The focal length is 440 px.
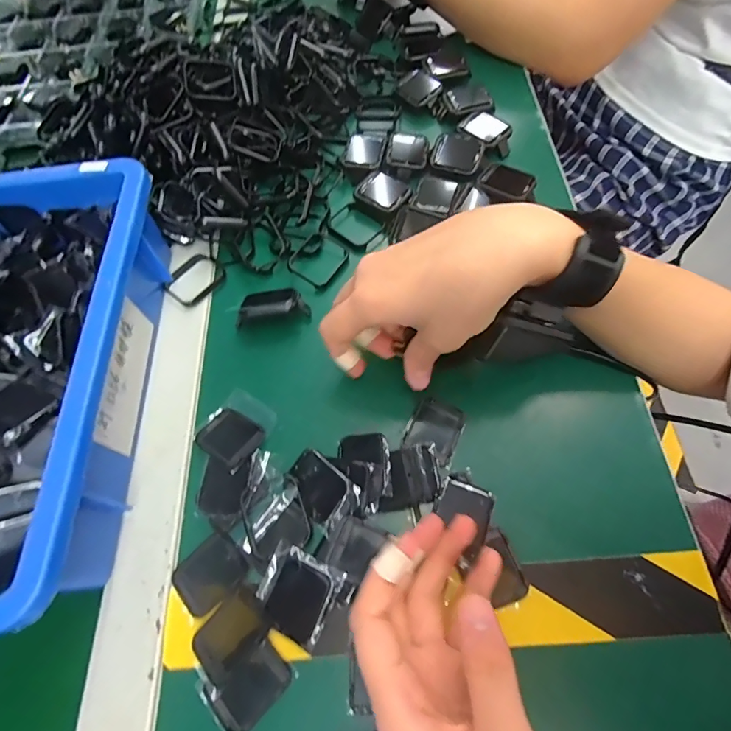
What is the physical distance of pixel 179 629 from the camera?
0.794ft

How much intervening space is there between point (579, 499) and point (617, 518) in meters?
0.022

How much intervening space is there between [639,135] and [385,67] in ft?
1.209

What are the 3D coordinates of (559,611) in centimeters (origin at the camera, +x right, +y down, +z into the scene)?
(10.5, 13.3, 23.5)

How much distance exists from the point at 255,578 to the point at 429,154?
360mm

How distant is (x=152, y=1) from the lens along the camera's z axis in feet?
1.784

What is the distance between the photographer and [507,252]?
0.682 feet

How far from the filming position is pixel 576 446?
0.919 feet

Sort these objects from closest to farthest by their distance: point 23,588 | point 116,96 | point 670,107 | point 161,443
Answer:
point 23,588 < point 161,443 < point 116,96 < point 670,107

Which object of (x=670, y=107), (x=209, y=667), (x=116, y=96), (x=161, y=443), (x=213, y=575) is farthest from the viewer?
(x=670, y=107)

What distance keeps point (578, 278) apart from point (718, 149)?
0.539 metres

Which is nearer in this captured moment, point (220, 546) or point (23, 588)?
point (23, 588)

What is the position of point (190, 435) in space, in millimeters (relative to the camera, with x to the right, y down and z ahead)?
(-117, 47, 292)

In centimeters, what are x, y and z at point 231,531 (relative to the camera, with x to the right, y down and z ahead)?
(-8.1, 10.0, 26.2)

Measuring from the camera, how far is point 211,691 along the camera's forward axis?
22.4 cm

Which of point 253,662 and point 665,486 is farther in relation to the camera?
point 665,486

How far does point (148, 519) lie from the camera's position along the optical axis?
10.59 inches

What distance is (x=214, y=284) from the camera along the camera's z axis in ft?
1.142

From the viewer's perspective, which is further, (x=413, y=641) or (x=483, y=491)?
(x=483, y=491)

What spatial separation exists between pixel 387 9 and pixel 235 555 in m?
0.552

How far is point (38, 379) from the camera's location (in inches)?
10.51

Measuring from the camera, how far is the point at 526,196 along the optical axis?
1.160ft

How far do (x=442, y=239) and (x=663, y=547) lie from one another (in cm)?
21.1
